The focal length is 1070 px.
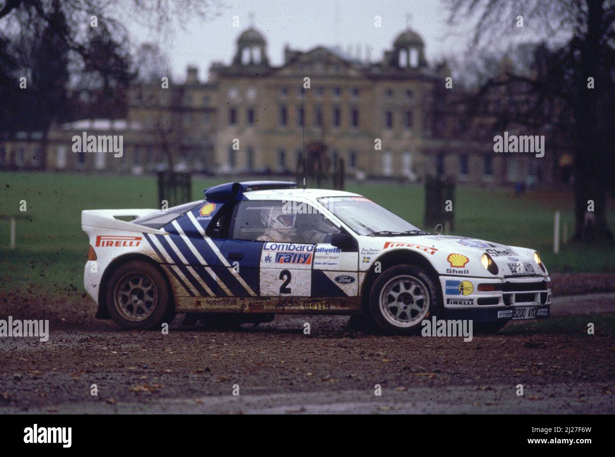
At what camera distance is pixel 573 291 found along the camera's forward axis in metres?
16.9

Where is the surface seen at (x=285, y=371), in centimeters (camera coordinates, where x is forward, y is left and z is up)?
(859, 18, -115)

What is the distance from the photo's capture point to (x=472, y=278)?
417 inches

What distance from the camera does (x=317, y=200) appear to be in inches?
457

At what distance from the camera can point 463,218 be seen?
142ft

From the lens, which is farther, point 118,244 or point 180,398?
point 118,244

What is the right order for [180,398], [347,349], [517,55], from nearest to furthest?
[180,398] → [347,349] → [517,55]

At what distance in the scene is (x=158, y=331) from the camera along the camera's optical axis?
37.9ft

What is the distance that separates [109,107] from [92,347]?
571 inches

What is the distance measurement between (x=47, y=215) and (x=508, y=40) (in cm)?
2130

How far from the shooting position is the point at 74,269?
19859mm

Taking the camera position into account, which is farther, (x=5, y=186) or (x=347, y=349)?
(x=5, y=186)

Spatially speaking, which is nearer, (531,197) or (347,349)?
(347,349)

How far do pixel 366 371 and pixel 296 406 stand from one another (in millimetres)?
1560

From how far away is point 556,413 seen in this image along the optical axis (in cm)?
686

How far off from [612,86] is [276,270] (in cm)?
1812

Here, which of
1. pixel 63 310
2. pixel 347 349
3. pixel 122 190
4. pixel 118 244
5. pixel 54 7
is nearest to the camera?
pixel 347 349

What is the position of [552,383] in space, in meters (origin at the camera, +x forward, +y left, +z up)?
(8.02, -1.84, -1.17)

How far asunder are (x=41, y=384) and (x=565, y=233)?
2362cm

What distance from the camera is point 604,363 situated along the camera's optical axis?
9.01 metres

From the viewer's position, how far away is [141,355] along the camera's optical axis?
378 inches

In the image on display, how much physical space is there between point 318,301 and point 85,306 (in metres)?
5.24

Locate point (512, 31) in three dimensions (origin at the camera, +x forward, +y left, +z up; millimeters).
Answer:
(26953, -5174, 4989)
